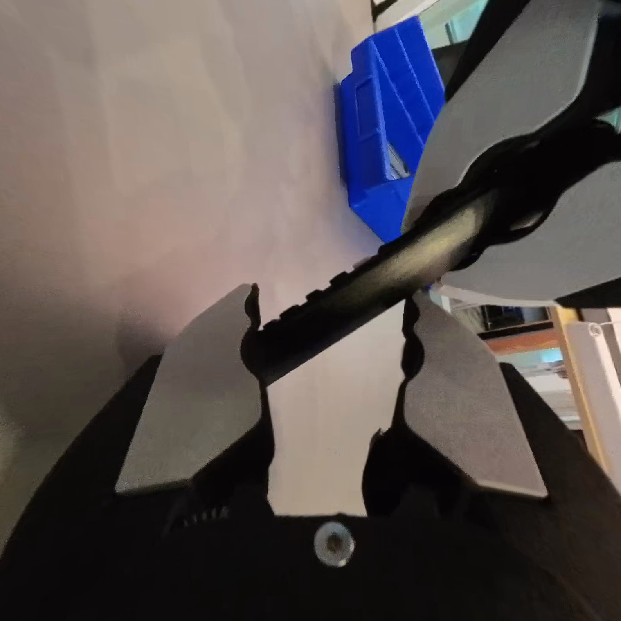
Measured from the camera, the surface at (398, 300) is 11.1 cm away.
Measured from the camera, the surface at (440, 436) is 6.8 cm away.
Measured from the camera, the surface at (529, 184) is 9.9 cm away.
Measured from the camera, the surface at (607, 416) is 26.8 cm away.
